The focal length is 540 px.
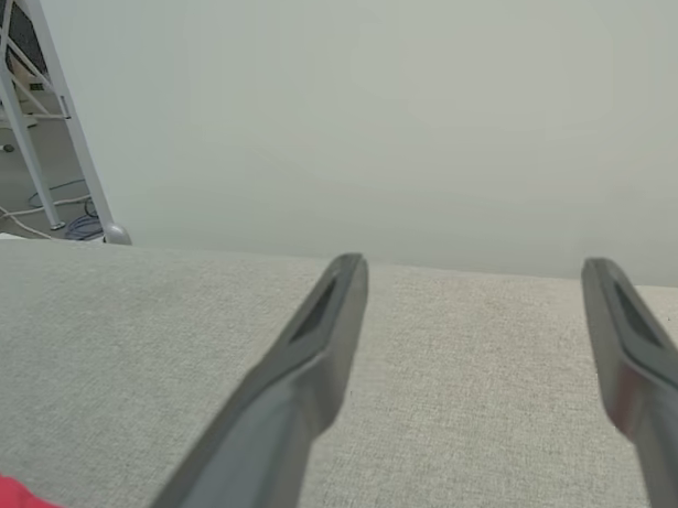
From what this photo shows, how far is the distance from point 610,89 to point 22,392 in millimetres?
587

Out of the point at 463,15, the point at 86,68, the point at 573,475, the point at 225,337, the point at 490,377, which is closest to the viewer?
the point at 573,475

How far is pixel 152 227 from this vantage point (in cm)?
94.9

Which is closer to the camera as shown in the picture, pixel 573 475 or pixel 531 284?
pixel 573 475

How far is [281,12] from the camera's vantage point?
0.664 metres

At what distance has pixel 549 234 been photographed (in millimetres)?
660

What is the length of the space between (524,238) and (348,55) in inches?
12.58

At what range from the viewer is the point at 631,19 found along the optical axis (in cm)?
49.9

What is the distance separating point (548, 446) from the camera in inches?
11.70

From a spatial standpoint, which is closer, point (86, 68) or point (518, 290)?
point (518, 290)

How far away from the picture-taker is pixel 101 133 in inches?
35.00

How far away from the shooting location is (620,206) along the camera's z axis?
23.73 inches

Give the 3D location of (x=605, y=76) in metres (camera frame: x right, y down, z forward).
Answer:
(0.289, -0.194, 0.538)

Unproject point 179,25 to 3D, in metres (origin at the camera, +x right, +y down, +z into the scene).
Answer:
(-0.202, -0.295, 0.734)

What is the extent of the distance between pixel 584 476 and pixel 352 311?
0.244 meters

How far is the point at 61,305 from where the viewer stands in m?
0.514

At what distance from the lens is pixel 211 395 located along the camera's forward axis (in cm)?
37.9

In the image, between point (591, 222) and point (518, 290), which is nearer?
point (518, 290)

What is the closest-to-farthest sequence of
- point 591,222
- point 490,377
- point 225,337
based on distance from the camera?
point 490,377 → point 225,337 → point 591,222

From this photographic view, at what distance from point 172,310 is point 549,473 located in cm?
32.4

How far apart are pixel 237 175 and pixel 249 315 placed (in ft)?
1.321

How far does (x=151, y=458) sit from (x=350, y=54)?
1.606ft

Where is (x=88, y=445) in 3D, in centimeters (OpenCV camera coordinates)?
(-14.3, 11.2, 35.8)
